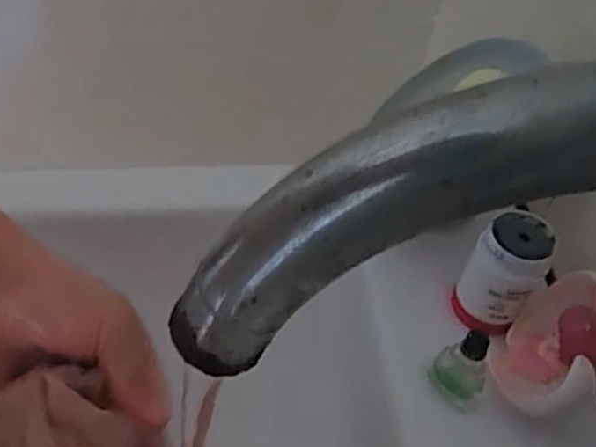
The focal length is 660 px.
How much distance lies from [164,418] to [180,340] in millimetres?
183

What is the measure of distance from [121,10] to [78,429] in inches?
15.08

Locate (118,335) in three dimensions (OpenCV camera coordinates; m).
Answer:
(-0.088, 0.055, 0.324)

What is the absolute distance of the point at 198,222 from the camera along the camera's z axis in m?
0.41

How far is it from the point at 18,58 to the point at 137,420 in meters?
0.39

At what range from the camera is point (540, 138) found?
4.54 inches

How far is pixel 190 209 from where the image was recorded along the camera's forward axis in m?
0.41

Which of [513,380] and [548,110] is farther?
[513,380]

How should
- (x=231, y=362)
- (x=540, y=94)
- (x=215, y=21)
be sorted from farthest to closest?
(x=215, y=21), (x=231, y=362), (x=540, y=94)

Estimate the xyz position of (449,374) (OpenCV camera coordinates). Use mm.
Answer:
(75, 75, 336)

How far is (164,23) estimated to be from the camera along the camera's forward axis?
1.857ft

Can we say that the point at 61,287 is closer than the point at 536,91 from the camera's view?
No

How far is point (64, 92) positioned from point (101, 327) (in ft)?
1.12

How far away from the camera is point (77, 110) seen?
0.61m

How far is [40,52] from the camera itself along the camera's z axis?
22.28 inches

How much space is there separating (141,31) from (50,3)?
76 mm

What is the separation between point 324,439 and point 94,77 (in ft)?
1.26

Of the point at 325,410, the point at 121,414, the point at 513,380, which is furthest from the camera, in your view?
the point at 325,410

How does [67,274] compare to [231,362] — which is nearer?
[231,362]

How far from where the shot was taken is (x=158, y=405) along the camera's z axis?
319 mm

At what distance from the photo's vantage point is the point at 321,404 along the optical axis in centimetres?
37.9

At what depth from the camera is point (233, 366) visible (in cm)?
15.0

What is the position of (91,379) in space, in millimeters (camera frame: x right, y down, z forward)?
(-96, 72, 307)
